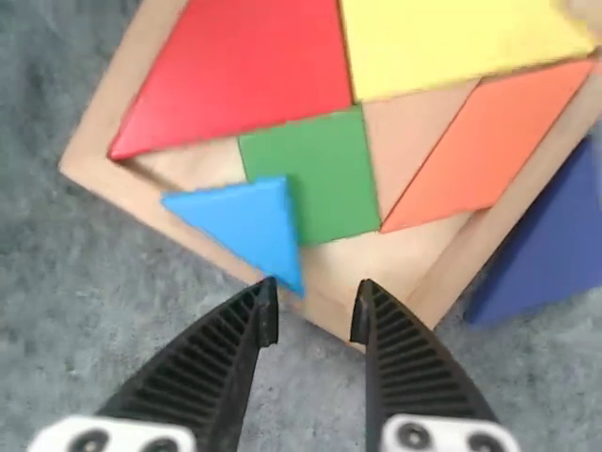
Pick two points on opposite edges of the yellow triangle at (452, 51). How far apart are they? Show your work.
Physical size ≈ 7.2 cm
Edges: (347, 51), (592, 51)
Size in pixels = 592 − 347 = 245 px
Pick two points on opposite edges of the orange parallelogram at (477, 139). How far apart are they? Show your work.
Physical size ≈ 2.6 cm
Edges: (452, 121), (519, 170)
Size in pixels = √((519 − 452)² + (170 − 121)²) = 83 px
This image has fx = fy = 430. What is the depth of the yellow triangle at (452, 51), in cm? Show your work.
Depth = focal length × physical size / size in pixels = 430 × 7.2 / 245 = 12.6 cm
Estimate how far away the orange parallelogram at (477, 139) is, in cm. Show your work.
Depth = focal length × physical size / size in pixels = 430 × 2.6 / 83 = 13.5 cm
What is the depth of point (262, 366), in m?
0.149
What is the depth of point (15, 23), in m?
0.119
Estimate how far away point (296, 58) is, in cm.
11.7
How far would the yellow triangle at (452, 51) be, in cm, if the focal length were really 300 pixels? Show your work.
Depth = focal length × physical size / size in pixels = 300 × 7.2 / 245 = 8.8 cm
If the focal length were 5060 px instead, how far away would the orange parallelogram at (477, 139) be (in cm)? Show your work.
Depth = focal length × physical size / size in pixels = 5060 × 2.6 / 83 = 158.5 cm
